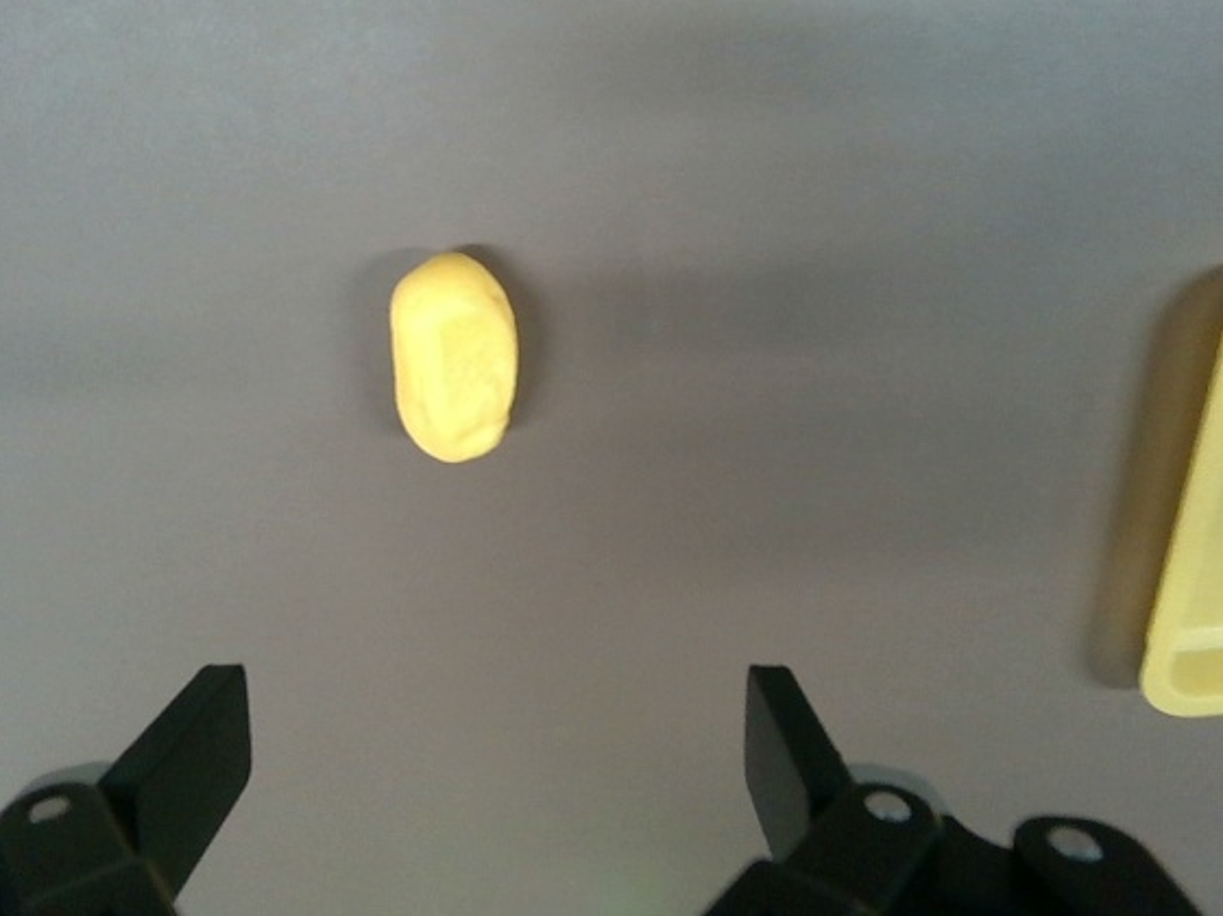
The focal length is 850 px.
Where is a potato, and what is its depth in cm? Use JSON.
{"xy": [452, 354], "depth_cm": 33.8}
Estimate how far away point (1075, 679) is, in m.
0.487
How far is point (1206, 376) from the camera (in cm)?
41.3
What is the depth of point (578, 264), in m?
0.384
